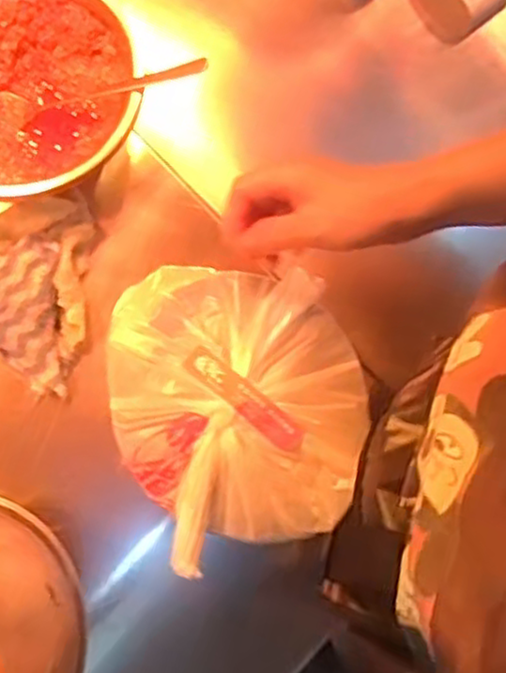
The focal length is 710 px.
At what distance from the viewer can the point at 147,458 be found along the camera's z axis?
0.479 m

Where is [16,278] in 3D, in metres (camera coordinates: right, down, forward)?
(-0.176, -0.042, 0.510)

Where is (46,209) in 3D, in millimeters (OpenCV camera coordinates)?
(-163, -99, 537)

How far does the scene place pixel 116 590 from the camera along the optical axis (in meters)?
0.568

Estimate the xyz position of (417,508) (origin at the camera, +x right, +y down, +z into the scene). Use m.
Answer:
(0.075, 0.078, 0.379)

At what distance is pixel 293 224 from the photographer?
1.400 ft

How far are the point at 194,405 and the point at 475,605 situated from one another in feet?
0.763

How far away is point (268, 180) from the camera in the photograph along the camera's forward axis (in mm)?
435

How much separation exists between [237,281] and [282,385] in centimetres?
7.8

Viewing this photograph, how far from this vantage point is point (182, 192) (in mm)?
585

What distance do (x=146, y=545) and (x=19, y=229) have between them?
10.38 inches

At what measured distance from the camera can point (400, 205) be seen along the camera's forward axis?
414 millimetres

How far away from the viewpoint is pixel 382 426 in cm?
47.5

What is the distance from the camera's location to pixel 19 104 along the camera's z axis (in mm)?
532

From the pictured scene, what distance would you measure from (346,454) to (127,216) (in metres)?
0.246

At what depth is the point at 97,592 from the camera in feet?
1.851
